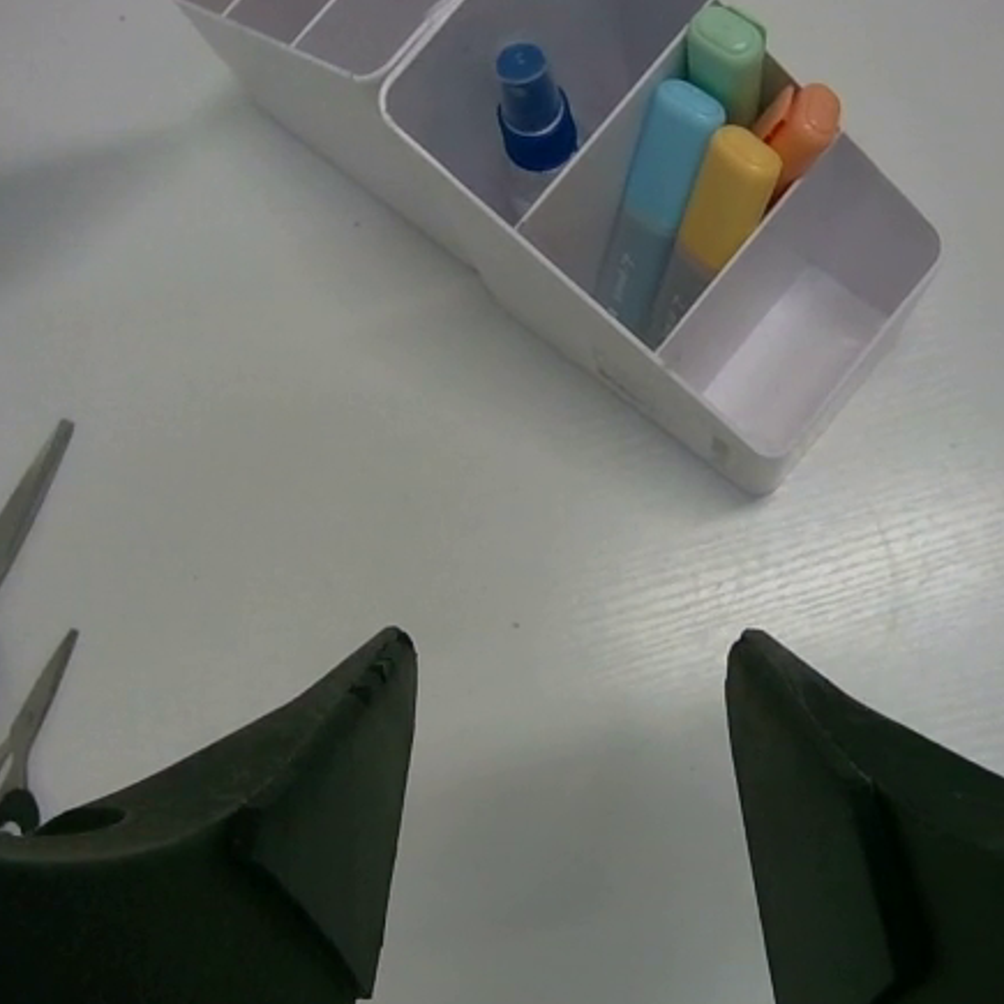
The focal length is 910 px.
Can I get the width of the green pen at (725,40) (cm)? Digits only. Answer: 2.2
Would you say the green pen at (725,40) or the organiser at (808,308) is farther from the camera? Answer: organiser
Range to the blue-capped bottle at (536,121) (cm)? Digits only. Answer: 26.2
